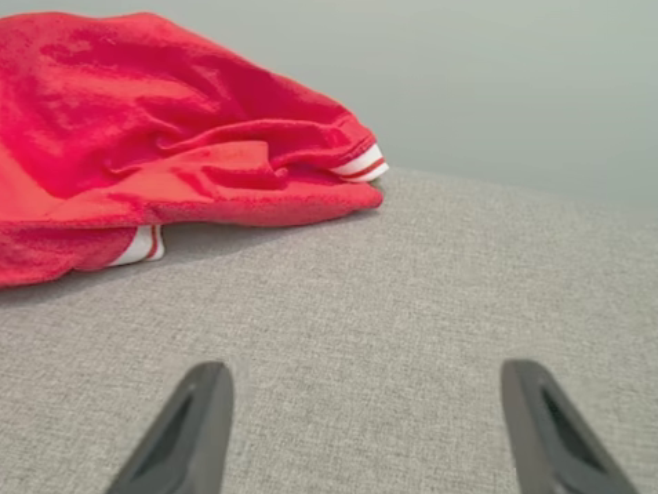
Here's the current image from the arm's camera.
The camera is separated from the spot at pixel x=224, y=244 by 32.9 cm.
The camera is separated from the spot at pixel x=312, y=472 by 21.0 cm.
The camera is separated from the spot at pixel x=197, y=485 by 8.1 cm.
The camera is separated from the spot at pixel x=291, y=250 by 32.8 cm.
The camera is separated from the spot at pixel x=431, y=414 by 23.4 cm.
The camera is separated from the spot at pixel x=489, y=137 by 72.8 cm.
